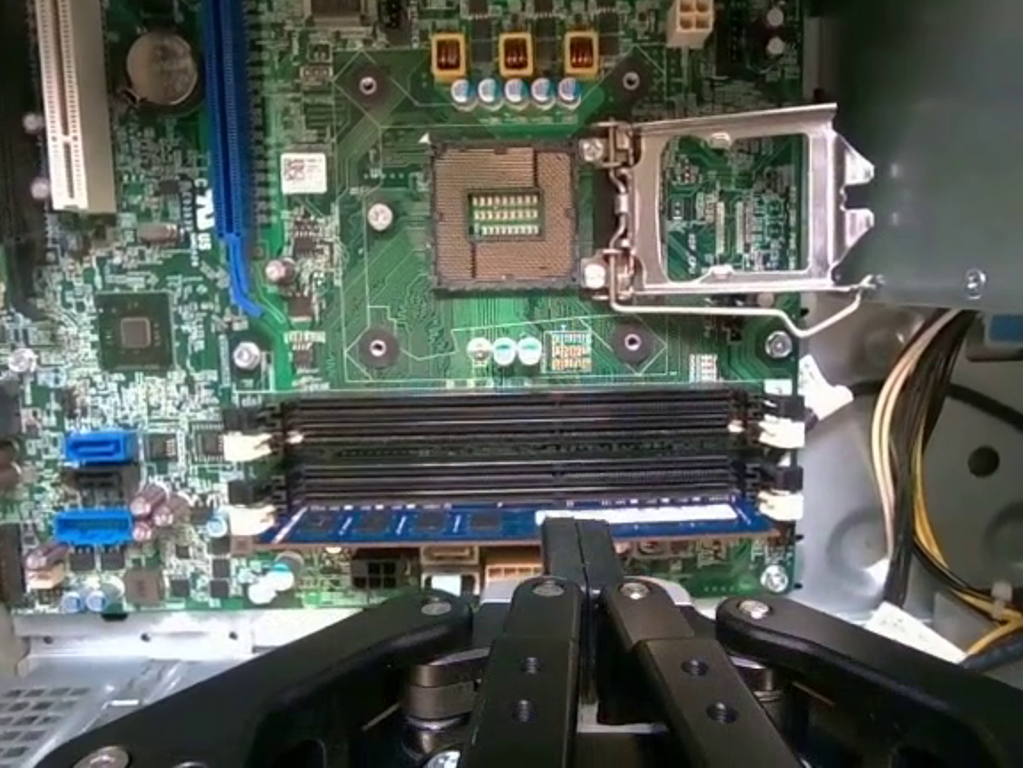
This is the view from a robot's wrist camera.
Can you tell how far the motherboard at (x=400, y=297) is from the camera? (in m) 0.206 metres
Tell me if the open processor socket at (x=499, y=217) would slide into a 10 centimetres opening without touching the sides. yes
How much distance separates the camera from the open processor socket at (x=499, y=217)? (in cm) 20.3 centimetres
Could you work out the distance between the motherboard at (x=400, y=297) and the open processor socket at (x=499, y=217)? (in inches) 1.5 inches
